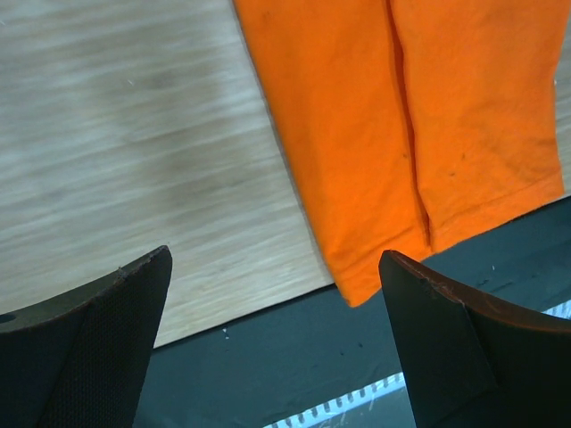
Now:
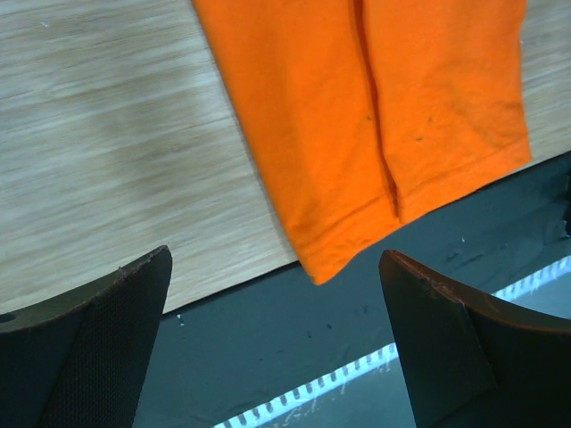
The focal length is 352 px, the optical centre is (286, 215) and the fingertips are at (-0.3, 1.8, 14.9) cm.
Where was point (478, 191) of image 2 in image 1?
[510, 222]
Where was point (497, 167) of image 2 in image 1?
[529, 200]
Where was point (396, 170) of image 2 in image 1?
[429, 203]
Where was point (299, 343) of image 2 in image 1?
[332, 360]
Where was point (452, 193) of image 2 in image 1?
[484, 224]
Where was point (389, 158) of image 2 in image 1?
[423, 192]
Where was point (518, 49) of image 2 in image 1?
[552, 89]
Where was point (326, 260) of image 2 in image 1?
[360, 284]
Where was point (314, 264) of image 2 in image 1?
[349, 288]
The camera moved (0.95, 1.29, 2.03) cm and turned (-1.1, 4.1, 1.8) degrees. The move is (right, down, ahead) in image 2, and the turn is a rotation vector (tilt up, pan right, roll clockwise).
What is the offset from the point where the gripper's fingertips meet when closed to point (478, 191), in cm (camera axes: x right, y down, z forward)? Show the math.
Same point in image 1: (510, 222)
Lens distortion: small
With the camera's turn undone = (510, 222) rotated by (1.1, -4.1, -1.8) degrees = (476, 209)
Parallax in y = 209 − 191 = 18 px
Pixels from centre = 209 − 215 = -6 px
Depth = (focal length × move down − pixels from centre × move ahead) / parallax = (352 × 1.29 − (-6) × 2.03) / 18 = (454.08 − (-12.18)) / 18 = 466.26 / 18 = 25.9 cm
Right of the camera ≈ 14.3 cm
Down from the camera ≈ -1.8 cm
Offset = (right, down, depth) − fingertips = (14.3, -1.8, 25.9) − (-0.3, 1.8, 14.9) = (14.6, -3.6, 11.0) cm
Would the fingertips close on that exact spot? no
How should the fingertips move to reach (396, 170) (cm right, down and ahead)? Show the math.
Same point in image 1: (429, 203)
Lens distortion: small
With the camera's turn undone = (429, 203) rotated by (1.1, -4.1, -1.8) degrees = (400, 193)
Parallax in y = 193 − 170 = 23 px
Pixels from centre = 193 − 215 = -22 px
Depth = (focal length × move down − pixels from centre × move ahead) / parallax = (352 × 1.29 − (-22) × 2.03) / 23 = (454.08 − (-44.66)) / 23 = 498.74 / 23 = 21.7 cm
Right of the camera = (x − centre x) × depth / focal length = (396 − 286) × 21.7 / 352 = 6.8 cm
Down from the camera = (y − centre y) × depth / focal length = (170 − 215) × 21.7 / 352 = -2.8 cm
Offset = (right, down, depth) − fingertips = (6.8, -2.8, 21.7) − (-0.3, 1.8, 14.9) = (7.1, -4.6, 6.8) cm
Would the fingertips close on that exact spot? no
